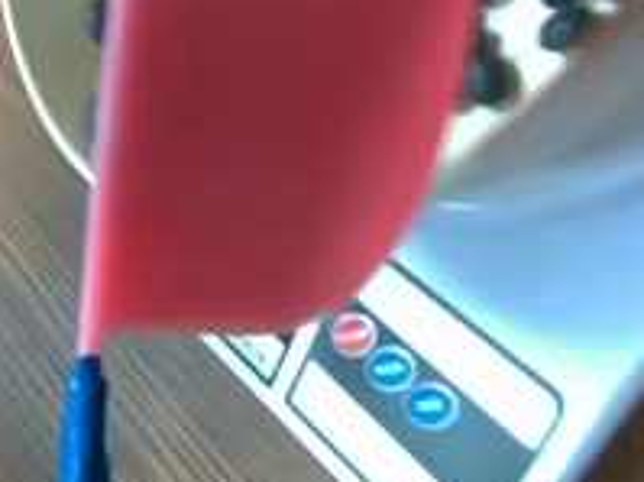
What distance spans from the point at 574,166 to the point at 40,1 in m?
0.121

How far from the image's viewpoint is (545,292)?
0.790 feet

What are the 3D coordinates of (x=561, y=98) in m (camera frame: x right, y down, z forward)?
(0.032, -0.020, 0.160)

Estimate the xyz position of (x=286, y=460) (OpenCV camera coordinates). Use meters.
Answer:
(-0.011, 0.066, 0.317)

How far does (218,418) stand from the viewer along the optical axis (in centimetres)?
33.6

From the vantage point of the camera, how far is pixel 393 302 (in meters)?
0.268

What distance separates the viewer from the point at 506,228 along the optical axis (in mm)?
246

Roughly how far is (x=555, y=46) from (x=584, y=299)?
0.173 ft

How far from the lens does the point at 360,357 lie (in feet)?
0.904

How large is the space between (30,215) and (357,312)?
7.10 inches

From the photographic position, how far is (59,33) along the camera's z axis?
24.0cm

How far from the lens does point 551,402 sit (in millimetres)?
240

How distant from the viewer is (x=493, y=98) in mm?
227

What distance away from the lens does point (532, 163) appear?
21.6cm

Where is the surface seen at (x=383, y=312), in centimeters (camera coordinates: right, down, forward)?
(1.4, 1.8, 26.9)
